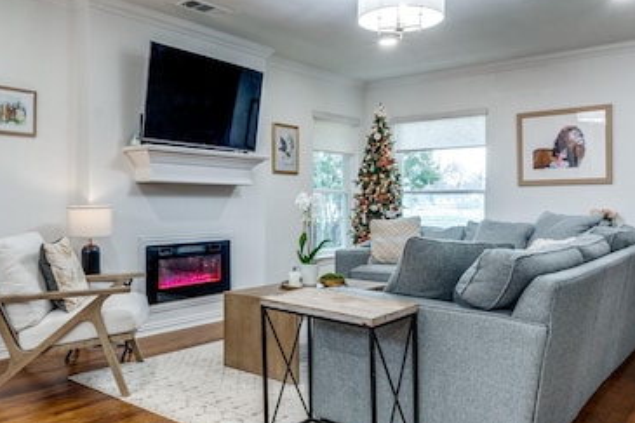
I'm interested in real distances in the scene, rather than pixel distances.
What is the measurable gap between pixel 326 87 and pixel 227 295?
3719 millimetres

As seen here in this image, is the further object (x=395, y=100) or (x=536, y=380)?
(x=395, y=100)

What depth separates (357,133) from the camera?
740cm

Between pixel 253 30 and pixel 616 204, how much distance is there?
3772mm

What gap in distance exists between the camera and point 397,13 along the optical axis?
337 centimetres

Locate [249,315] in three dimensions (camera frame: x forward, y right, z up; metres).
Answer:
(3.63, -0.44, -0.66)

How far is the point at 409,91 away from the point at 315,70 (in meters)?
1.24

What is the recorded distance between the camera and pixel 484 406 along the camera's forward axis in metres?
2.30

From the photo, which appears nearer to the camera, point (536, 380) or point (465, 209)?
point (536, 380)

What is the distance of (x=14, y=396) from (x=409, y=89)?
5.50 m

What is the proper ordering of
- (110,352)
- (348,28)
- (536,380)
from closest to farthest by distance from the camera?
1. (536,380)
2. (110,352)
3. (348,28)

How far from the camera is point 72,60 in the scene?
4193mm

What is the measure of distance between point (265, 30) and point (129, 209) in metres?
1.97

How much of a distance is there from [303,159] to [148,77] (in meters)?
2.43

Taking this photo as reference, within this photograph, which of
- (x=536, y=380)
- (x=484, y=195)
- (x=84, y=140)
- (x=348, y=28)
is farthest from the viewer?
(x=484, y=195)

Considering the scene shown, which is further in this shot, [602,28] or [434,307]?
[602,28]

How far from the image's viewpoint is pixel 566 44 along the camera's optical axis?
18.7 ft

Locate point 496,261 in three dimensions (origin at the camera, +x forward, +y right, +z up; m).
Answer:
(2.33, 0.69, -0.19)

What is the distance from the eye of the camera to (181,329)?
479 cm

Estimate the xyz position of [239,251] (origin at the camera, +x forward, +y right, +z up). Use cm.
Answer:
(545, -75, -38)

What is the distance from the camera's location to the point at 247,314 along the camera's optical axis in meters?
3.64

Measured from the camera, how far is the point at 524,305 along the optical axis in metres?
2.26

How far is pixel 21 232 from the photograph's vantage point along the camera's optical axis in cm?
387
